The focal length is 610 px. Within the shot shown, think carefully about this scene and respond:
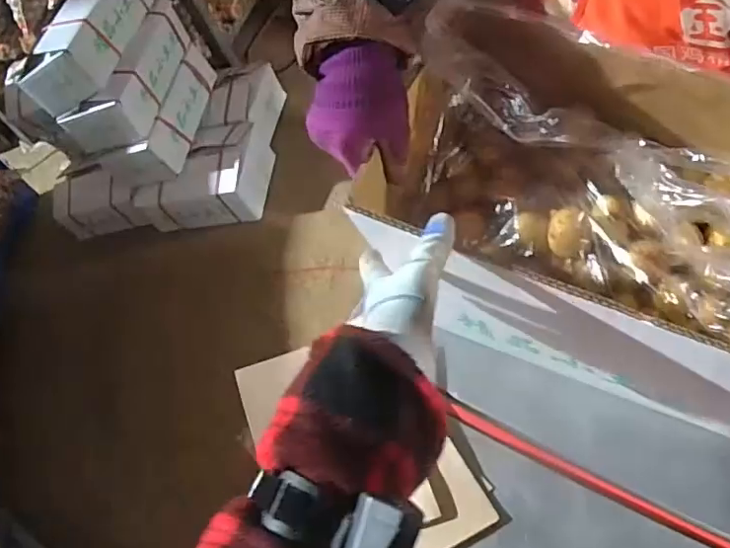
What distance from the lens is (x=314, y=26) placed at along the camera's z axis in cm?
49.4

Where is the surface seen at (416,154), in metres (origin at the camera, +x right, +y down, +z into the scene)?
(0.046, -0.115, 0.581)

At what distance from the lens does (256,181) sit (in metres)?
1.83

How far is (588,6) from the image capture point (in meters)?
0.49

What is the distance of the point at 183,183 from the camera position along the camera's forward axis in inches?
71.38

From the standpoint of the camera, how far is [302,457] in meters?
0.33

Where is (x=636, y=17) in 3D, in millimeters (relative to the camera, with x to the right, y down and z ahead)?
(222, -236, 467)

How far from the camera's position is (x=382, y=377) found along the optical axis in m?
0.34

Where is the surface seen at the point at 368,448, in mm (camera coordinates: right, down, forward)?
(0, 94, 324)

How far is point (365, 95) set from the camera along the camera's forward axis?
0.50 metres

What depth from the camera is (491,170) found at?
0.59m

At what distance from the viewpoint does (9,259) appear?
214.1cm
